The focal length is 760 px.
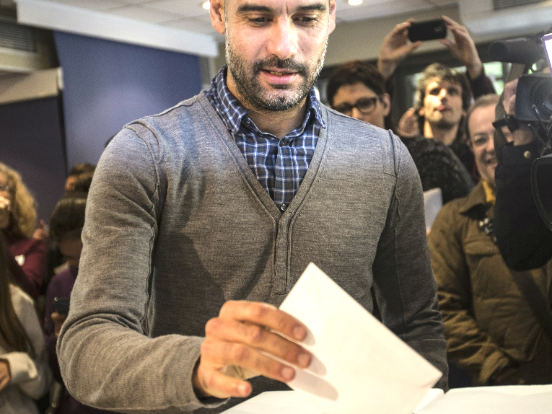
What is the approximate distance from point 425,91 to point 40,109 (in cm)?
336

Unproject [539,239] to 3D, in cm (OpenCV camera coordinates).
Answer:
(53, 6, 151)

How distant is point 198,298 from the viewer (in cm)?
100

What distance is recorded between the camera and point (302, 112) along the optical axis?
1127 millimetres

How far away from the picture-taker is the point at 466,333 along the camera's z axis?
6.29 ft

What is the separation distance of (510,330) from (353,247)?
0.99 m

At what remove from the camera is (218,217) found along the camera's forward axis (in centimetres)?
100

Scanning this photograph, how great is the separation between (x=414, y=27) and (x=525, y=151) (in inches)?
35.8

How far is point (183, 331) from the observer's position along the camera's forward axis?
39.8 inches

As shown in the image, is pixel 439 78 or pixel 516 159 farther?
pixel 439 78

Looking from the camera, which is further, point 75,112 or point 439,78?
point 75,112

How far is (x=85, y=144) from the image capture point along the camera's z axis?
5.58 m

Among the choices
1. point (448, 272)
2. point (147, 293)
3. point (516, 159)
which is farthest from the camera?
point (448, 272)

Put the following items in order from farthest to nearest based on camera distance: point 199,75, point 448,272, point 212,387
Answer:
point 199,75 > point 448,272 > point 212,387

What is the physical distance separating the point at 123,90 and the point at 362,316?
5618mm

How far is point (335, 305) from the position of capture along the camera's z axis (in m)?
0.55

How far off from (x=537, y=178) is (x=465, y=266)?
0.76 metres

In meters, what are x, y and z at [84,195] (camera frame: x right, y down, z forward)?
(-0.73, -0.05, 2.91)

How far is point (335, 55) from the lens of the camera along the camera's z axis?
679 cm

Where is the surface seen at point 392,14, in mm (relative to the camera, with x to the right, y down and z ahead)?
(988, -1641, 6390)

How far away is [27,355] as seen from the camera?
2305 millimetres

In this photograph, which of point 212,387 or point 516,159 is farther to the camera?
point 516,159

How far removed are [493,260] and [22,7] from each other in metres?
3.92
